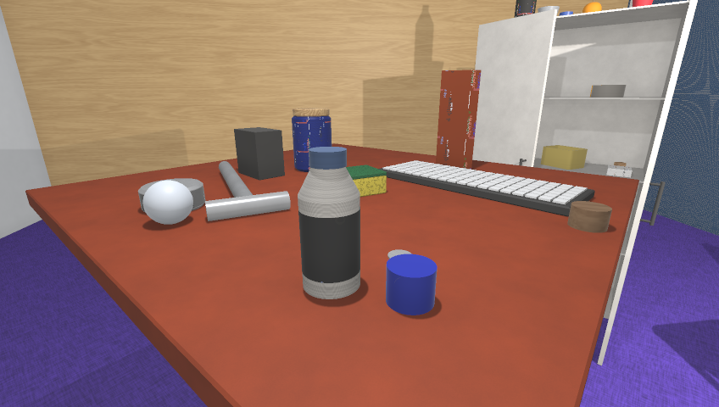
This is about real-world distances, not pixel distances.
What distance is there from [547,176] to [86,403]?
4.888 feet

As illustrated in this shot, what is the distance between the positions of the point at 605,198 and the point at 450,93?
0.35 m

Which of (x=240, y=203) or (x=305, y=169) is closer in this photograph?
(x=240, y=203)

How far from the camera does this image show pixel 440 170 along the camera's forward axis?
26.80 inches

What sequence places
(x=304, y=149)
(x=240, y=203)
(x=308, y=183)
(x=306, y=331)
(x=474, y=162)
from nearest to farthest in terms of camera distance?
(x=306, y=331)
(x=308, y=183)
(x=240, y=203)
(x=304, y=149)
(x=474, y=162)

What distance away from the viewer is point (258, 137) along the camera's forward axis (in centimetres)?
65.2

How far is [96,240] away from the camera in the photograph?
0.40 m

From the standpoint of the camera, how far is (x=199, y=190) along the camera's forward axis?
1.651 feet

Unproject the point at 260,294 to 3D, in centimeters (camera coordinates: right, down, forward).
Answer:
(-8.3, 7.7, 28.8)

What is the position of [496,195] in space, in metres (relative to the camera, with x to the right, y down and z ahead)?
(0.213, -0.013, 0.534)

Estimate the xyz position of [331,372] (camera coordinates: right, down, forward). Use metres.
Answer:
(-0.017, 0.102, 0.207)

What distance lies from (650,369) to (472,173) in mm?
1201

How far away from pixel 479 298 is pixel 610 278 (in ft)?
0.44

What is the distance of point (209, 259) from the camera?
0.35 meters

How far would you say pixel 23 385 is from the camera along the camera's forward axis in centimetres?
116.6

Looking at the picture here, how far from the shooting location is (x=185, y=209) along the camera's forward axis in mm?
434

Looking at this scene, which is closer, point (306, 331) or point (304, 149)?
point (306, 331)

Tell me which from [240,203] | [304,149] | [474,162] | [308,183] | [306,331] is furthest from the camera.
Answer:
[474,162]

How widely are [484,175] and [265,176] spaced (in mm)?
420

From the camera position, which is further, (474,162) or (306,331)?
(474,162)

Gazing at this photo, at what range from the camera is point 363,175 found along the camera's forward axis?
21.75 inches

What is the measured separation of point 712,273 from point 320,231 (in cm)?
257.2

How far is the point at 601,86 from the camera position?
4.546 ft
